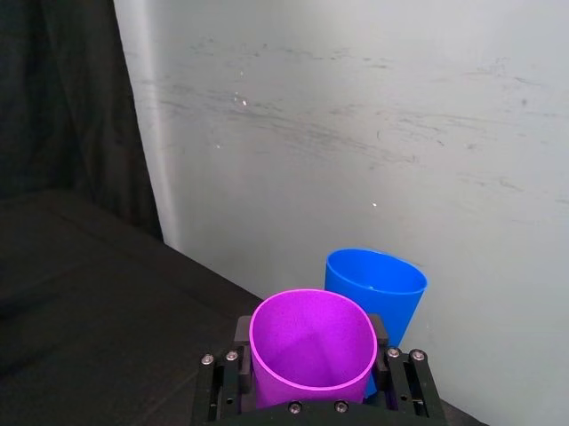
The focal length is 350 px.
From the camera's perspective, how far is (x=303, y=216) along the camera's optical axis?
2.508ft

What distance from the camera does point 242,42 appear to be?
701mm

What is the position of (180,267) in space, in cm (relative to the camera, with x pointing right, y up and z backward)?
(-15.1, -8.0, -51.5)

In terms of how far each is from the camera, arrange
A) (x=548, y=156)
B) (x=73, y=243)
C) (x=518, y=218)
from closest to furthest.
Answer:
(x=548, y=156) → (x=518, y=218) → (x=73, y=243)

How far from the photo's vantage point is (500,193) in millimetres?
517

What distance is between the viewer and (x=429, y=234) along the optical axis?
1.985 ft

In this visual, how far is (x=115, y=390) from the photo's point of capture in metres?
0.331

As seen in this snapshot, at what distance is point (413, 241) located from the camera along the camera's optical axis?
0.628m

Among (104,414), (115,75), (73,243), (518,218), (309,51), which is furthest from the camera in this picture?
(115,75)

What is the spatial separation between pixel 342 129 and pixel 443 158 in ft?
0.592

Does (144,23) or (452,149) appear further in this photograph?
(144,23)

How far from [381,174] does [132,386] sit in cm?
48.9

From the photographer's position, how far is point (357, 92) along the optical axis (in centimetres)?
59.6

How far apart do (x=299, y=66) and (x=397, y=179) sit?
0.905 ft

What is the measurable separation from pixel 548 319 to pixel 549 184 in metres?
0.220

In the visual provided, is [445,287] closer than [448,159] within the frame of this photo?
No

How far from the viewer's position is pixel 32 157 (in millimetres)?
739

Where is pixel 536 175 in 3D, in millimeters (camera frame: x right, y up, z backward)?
(351, 53, -483)

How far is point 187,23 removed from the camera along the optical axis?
77.2 cm

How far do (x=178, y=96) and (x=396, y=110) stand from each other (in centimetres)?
55.7

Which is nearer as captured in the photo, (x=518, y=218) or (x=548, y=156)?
(x=548, y=156)

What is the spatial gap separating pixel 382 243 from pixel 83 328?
505 millimetres

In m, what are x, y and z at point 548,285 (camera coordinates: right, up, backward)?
(0.398, -0.108, -0.521)
